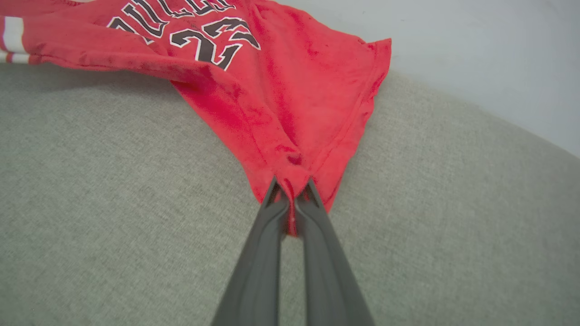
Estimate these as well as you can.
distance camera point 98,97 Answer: About 0.190 m
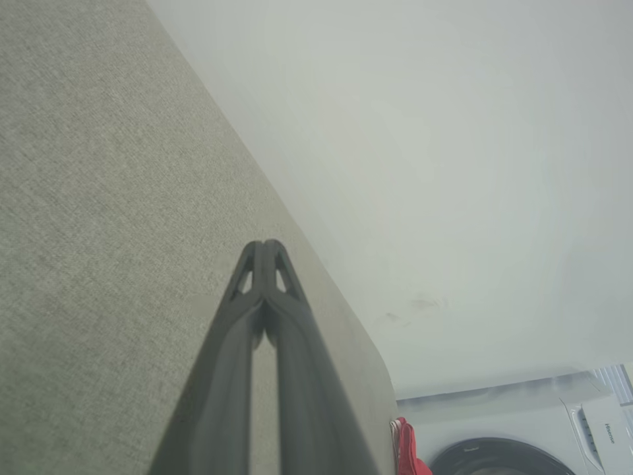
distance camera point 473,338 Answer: About 1.019 m
